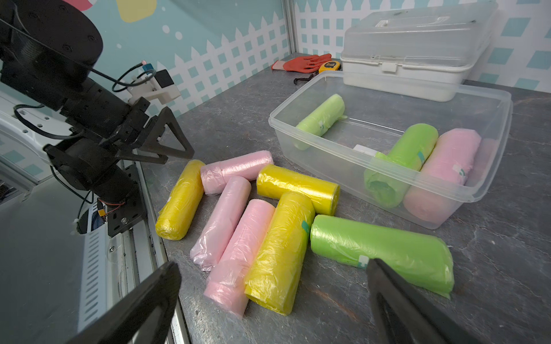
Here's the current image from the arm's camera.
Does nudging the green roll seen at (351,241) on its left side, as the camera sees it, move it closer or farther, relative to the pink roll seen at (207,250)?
farther
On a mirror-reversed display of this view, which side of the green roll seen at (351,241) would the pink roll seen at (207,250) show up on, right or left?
right
